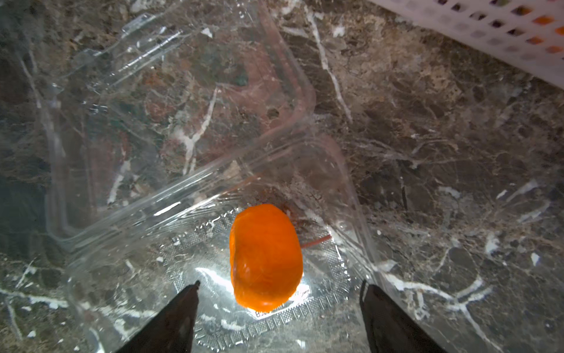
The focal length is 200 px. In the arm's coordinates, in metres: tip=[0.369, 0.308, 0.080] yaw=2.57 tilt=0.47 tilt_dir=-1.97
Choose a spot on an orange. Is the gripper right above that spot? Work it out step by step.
Orange: at (265, 251)
Spot straight below the gripper: (282, 280)
Offset right in the picture ≈ -0.009 m
Offset up in the picture ≈ 0.014 m
Picture right, in the arm's axes = (cos(yaw), sin(yaw)) = (cos(2.57), sin(2.57)) = (-0.841, 0.541)
Picture up, in the arm's axes = (-sin(yaw), cos(yaw)) = (-0.541, -0.841)
Move = offset right · picture right + offset up · picture up = -0.009 · (-0.841, 0.541) + 0.014 · (-0.541, -0.841) = (0.000, -0.017) m
Target = tip + move = (0.369, 0.308) + (0.000, -0.017) = (0.369, 0.291) m
Distance to move = √(0.000² + (-0.017)²) = 0.017 m
Lined up (within 0.02 m)? 0.017 < 0.02, so yes
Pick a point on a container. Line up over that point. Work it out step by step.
Container: at (198, 83)
Spot straight below the gripper: (282, 280)
Offset right in the picture ≈ -0.070 m
Offset up in the picture ≈ 0.122 m
Picture right, in the arm's axes = (cos(yaw), sin(yaw)) = (cos(2.57), sin(2.57)) = (-0.841, 0.541)
Picture up, in the arm's axes = (-sin(yaw), cos(yaw)) = (-0.541, -0.841)
Move = offset right · picture right + offset up · picture up = -0.070 · (-0.841, 0.541) + 0.122 · (-0.541, -0.841) = (-0.007, -0.140) m
Target = tip + move = (0.369, 0.308) + (-0.007, -0.140) = (0.362, 0.168) m
Distance to move = √((-0.007)² + (-0.140)²) = 0.140 m
Lined up to begin with (within 0.02 m)? 0.140 ≥ 0.02, so no
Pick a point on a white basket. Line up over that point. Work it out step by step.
White basket: at (514, 25)
Spot straight below the gripper: (282, 280)
Offset right in the picture ≈ 0.119 m
Offset up in the picture ≈ 0.127 m
Picture right, in the arm's axes = (cos(yaw), sin(yaw)) = (cos(2.57), sin(2.57)) = (-0.841, 0.541)
Picture up, in the arm's axes = (-sin(yaw), cos(yaw)) = (-0.541, -0.841)
Move = offset right · picture right + offset up · picture up = 0.119 · (-0.841, 0.541) + 0.127 · (-0.541, -0.841) = (-0.169, -0.042) m
Target = tip + move = (0.369, 0.308) + (-0.169, -0.042) = (0.200, 0.266) m
Distance to move = √((-0.169)² + (-0.042)²) = 0.174 m
Lined up to begin with (within 0.02 m)? 0.174 ≥ 0.02, so no
